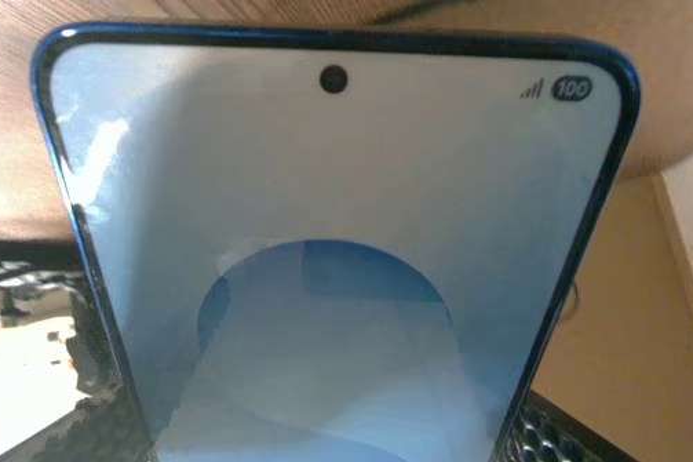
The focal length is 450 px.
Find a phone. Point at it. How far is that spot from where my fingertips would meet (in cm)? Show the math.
Where the fingertips would meet: at (328, 408), depth ≈ 9.5 cm
Phone: at (336, 185), depth ≈ 6.3 cm
Ahead = object depth − fingertip depth = 6.3 − 9.5 = -3.2 cm
Right of the fingertips ≈ 0.2 cm
Down from the fingertips ≈ -4.3 cm
Total distance = √(ahead² + right² + down²) = √((-3.2)² + 0.2² + (-4.3)²) = 5.4 cm
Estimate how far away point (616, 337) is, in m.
0.813
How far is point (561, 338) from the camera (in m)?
0.835
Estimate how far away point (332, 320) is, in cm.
7.4
